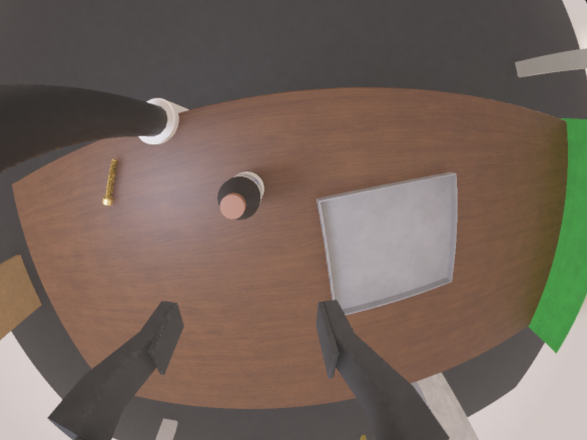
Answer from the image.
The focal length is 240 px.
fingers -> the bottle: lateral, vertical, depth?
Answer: left by 0.019 metres, up by 0.024 metres, forward by 0.212 metres
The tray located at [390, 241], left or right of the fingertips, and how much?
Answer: right by 0.265 metres
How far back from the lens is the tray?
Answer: 0.458 metres
